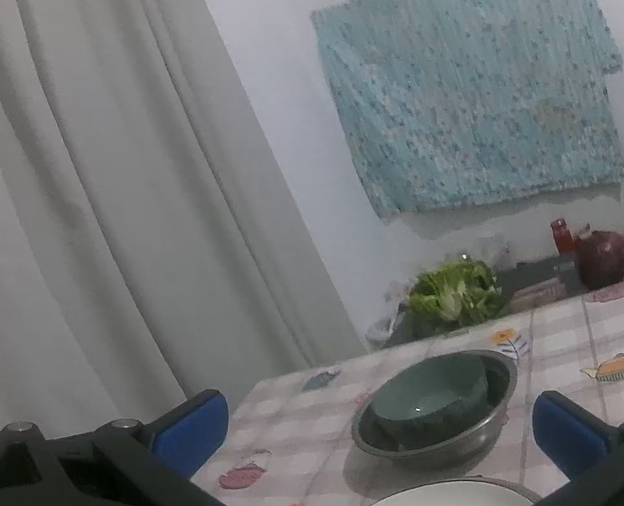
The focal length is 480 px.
- I need to know: is the spot at pixel x=102, y=349 over 1 metre from the camera? Return a boolean.
- True
- how far away is the spot at pixel x=574, y=387 from the camera in this shot
- About 0.40 metres.
- Which sits in front relative to the camera, the spot at pixel x=94, y=127 or the spot at pixel x=257, y=483?
- The spot at pixel x=257, y=483.
